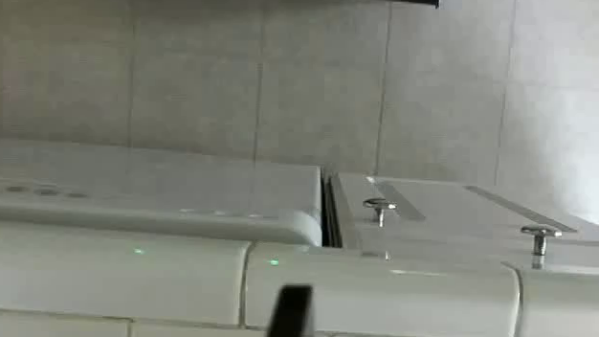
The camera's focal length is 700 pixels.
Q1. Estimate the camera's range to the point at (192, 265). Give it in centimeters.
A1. Looks like 39.1 cm.

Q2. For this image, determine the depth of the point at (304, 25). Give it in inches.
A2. The point at (304, 25) sits about 52.9 in away.

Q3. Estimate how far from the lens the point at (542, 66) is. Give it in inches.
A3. Its depth is about 52.1 in.

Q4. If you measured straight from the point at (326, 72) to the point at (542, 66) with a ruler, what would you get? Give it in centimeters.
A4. About 41.0 cm.

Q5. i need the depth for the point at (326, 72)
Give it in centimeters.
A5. It's 134.7 cm away.

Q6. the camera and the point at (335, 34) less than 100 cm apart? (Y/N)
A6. N.

